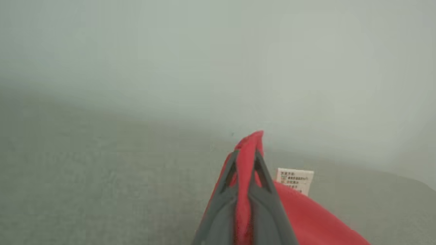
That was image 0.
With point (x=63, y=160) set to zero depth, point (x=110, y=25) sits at 6.5 inches.
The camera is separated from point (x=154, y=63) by 17.3 inches.
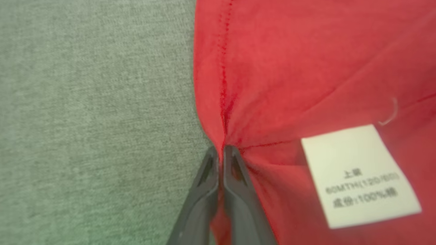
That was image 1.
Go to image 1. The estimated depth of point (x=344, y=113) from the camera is 3.8 inches.
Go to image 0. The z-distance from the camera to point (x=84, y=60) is 16.9 inches.
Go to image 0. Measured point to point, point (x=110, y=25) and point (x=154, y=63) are 3.3 inches apart.
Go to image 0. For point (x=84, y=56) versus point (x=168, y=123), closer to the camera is point (x=84, y=56).
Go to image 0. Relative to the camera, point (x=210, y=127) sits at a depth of 20.4 inches.
